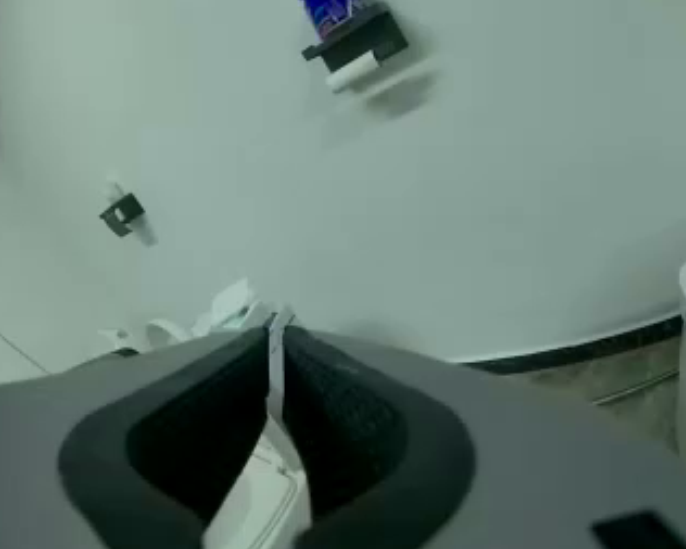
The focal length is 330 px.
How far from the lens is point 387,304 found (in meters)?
1.041

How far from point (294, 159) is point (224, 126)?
218 mm

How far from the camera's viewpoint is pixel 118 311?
2026 mm

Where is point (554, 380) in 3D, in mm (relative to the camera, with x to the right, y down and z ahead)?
(692, 380, 1061)

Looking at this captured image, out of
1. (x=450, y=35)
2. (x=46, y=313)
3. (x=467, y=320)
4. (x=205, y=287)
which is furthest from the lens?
(x=46, y=313)

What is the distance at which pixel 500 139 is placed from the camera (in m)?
0.611

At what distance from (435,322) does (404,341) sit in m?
0.149

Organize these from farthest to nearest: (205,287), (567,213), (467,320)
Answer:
(205,287)
(467,320)
(567,213)

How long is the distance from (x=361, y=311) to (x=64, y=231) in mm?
1857

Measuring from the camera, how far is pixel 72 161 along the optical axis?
1119 mm

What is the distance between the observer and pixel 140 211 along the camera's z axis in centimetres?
114.7

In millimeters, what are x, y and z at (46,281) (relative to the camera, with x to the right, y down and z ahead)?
(-1839, 177, 1636)

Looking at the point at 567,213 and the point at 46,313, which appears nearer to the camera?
the point at 567,213

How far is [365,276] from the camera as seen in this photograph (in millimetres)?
987

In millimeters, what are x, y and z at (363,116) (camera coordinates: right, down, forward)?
(54, -335, 654)

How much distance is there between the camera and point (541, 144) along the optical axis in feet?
1.942

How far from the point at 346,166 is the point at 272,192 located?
0.240m

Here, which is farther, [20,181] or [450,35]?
[20,181]

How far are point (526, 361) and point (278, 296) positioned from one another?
84.1cm

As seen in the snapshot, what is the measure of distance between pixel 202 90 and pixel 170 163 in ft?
1.061

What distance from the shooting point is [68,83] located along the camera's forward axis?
0.819 meters

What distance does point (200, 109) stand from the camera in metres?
0.751

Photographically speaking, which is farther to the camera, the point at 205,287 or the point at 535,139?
the point at 205,287
